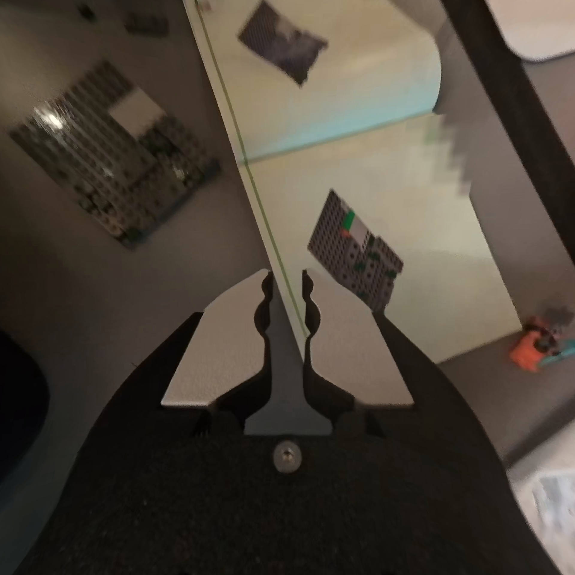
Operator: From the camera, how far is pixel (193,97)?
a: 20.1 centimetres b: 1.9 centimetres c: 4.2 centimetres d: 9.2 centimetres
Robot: a
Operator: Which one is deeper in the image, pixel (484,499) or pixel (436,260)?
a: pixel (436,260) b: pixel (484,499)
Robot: a
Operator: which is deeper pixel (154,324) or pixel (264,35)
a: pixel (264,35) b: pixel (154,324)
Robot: a
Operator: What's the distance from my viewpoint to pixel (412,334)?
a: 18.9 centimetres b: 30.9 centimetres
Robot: a
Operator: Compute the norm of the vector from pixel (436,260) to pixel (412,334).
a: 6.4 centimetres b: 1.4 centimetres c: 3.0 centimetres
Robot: a
